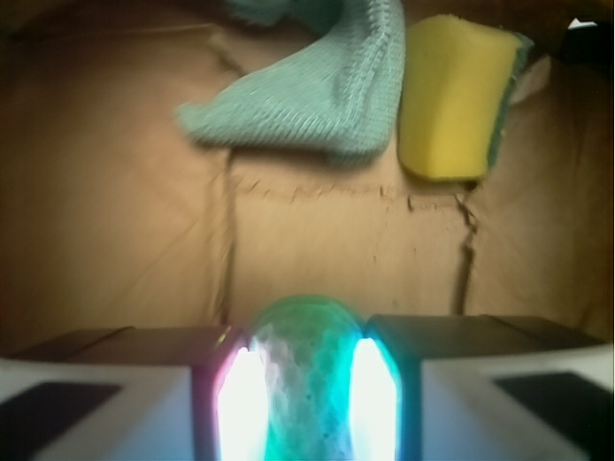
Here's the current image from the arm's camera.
Q1. Distance of pixel (90, 119) from the lens (millimetres)?
A1. 117 millimeters

Q2. Find the distance between pixel (178, 284) and the camera. (Unit: millimetres)
A2. 120 millimeters

Q3. I want to know how far pixel (603, 84) is from the camera. (Unit: millimetres)
A3. 130 millimeters

Q4. Distance of pixel (109, 264) from the lens (millimetres)?
A4. 118 millimeters

